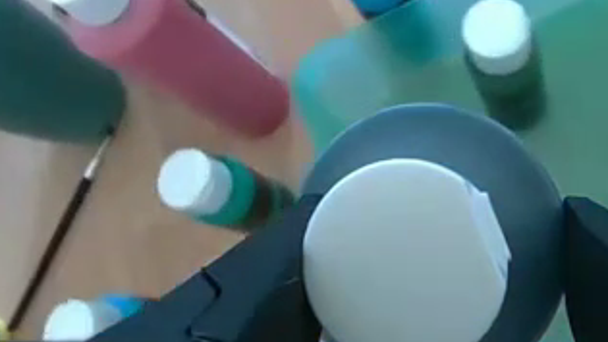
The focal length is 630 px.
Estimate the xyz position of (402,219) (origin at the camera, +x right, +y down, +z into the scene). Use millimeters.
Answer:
(14, 6, 85)

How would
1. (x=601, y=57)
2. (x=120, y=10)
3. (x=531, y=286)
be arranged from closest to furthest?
(x=531, y=286) → (x=120, y=10) → (x=601, y=57)

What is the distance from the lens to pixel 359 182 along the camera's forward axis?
87 mm

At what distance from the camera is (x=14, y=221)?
1.488 feet

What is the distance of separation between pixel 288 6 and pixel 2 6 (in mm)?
163

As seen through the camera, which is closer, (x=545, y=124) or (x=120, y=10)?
(x=120, y=10)

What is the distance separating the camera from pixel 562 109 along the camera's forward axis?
1.058ft

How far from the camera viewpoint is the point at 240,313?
0.068 m

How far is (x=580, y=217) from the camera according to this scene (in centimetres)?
9.1

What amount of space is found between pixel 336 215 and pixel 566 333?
10.12 inches

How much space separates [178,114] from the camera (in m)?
0.421

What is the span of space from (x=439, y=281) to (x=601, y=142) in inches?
10.52

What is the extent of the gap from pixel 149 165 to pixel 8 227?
112mm

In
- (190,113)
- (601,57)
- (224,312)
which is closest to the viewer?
(224,312)

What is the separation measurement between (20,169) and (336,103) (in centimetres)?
24.6

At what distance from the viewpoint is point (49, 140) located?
0.418 meters

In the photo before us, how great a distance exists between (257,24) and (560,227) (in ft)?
1.116

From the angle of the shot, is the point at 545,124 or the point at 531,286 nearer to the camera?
the point at 531,286

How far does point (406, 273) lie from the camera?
85 millimetres

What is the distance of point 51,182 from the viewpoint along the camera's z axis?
0.449 m

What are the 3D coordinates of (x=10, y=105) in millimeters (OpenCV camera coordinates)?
(-158, -37, 359)

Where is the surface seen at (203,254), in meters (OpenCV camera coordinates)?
(-0.058, 0.049, 0.390)
